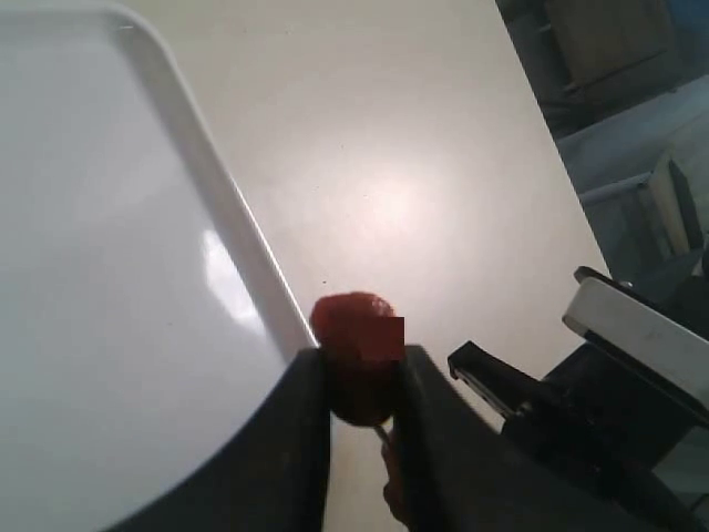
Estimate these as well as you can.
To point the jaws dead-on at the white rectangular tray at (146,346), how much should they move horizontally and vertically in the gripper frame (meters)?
0.094 m left, 0.058 m down.
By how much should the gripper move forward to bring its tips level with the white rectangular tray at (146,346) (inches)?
Around 4.4 in.
